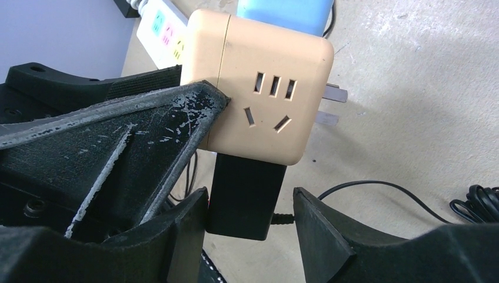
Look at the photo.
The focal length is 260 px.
Would the blue charger @ column 298, row 15 remain out ahead of the end effector after it moves 1 centimeter forward? True or false?
Answer: true
how far sideways is the blue charger @ column 298, row 15 from the tool tip
Answer: 2.0 centimeters right, more or less.
I need the distance between the fingertips and the socket @ column 265, row 62.
Answer: About 7.8 centimeters from the socket @ column 265, row 62.
